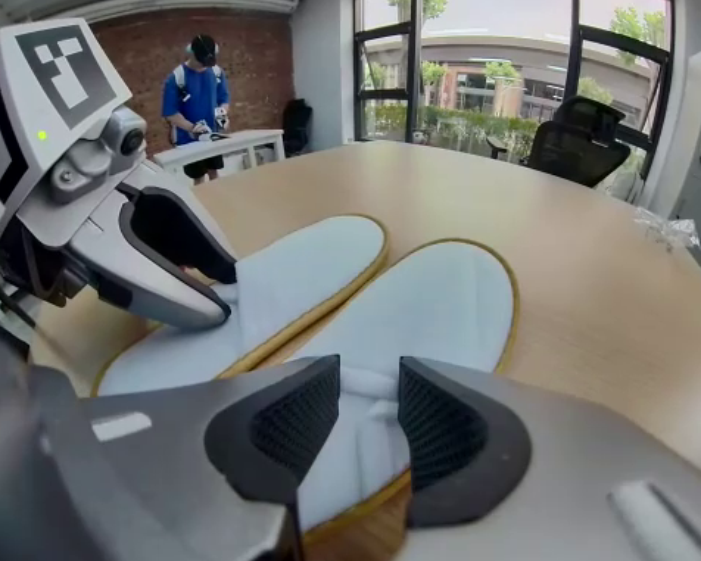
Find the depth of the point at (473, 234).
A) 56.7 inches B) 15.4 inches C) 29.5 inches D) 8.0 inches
D
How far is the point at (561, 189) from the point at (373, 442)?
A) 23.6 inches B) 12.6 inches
A
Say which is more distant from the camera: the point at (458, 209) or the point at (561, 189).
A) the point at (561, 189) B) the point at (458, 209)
A
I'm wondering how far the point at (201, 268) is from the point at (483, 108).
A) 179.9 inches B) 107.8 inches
B
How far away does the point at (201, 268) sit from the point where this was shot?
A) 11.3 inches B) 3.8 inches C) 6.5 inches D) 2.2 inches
C
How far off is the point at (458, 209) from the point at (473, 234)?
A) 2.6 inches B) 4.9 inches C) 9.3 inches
A
